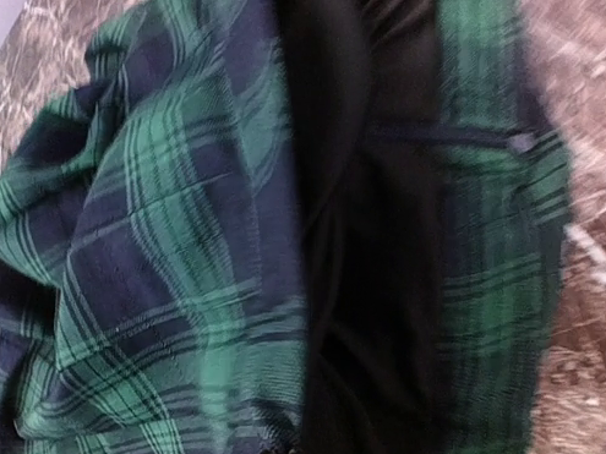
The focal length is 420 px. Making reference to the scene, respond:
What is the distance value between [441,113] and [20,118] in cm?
44.9

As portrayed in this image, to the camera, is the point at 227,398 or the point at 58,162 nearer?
the point at 227,398

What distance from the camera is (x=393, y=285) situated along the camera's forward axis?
0.613 ft

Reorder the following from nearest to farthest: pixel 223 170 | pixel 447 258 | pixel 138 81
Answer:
pixel 223 170 < pixel 447 258 < pixel 138 81

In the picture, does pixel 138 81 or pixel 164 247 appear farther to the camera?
pixel 138 81

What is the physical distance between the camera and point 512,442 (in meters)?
0.163

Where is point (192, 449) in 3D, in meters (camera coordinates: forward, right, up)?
(0.186, -0.055, -0.112)

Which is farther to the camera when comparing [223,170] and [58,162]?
[58,162]

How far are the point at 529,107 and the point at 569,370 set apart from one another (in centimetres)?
12.5

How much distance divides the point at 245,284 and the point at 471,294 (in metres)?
0.099

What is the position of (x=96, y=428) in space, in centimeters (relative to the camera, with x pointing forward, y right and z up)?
(20.0, -11.8, -11.5)

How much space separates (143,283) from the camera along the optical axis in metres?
0.171

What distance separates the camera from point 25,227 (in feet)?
0.696

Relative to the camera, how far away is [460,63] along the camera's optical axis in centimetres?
18.7

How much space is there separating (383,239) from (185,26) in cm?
15.3

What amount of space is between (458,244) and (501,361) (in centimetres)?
5.7

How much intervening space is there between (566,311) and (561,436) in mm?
61

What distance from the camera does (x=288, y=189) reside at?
0.470 feet

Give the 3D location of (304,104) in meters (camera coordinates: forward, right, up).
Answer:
(0.165, 0.001, 0.050)

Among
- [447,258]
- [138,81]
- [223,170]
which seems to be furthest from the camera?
[138,81]

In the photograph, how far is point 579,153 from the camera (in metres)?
0.173

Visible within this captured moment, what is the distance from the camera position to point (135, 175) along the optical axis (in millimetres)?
165

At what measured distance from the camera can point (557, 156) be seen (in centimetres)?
17.3
